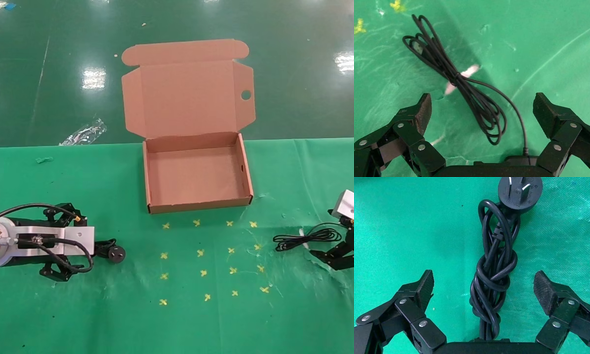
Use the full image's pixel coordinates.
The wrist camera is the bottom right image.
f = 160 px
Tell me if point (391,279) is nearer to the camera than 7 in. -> No.
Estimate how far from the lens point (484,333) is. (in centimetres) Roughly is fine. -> 18 cm.
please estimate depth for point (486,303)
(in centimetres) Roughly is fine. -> It's 16 cm away.
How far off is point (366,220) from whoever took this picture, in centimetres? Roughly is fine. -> Roughly 23 cm from the viewpoint.
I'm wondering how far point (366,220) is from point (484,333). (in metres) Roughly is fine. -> Straight line: 0.23 m.
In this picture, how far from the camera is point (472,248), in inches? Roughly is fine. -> Roughly 7 in.
